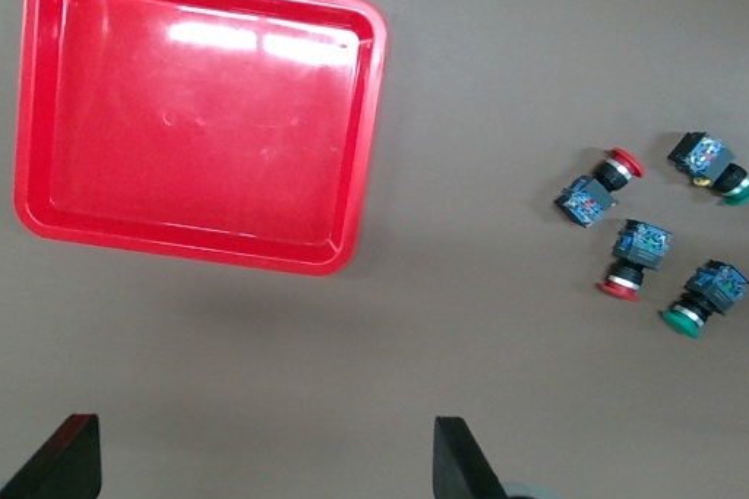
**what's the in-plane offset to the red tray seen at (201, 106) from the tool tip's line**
91 millimetres to the left; 133 millimetres up

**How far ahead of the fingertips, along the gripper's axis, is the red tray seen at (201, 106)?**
404 millimetres

